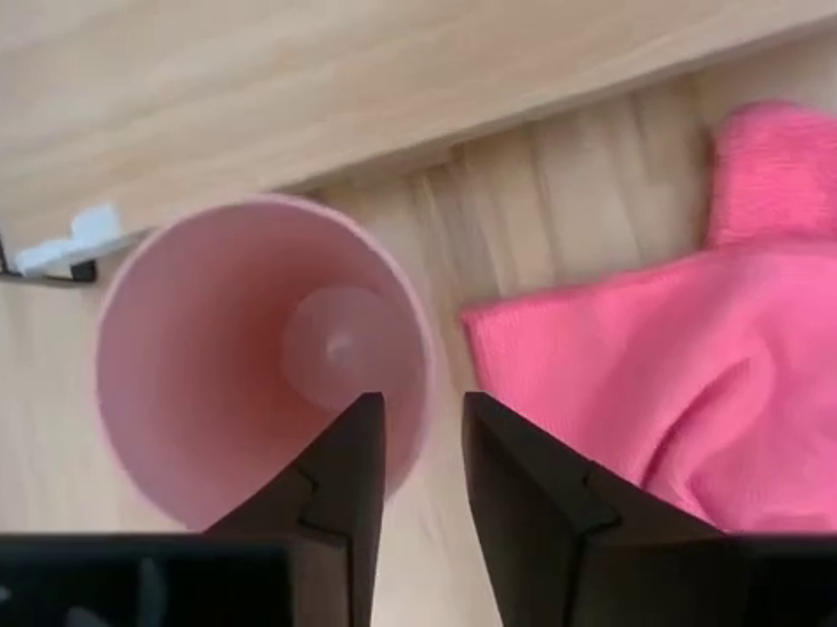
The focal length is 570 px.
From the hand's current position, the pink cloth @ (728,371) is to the right.
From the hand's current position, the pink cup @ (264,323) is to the left.
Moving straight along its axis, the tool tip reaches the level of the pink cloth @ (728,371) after 81 millimeters.
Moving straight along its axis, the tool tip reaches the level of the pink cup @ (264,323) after 97 millimeters.
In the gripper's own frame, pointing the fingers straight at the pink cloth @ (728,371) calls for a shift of 111 millimeters right and 30 millimeters down.
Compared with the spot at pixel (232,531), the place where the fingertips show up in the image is higher.
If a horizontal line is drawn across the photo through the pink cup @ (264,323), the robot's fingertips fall below it.
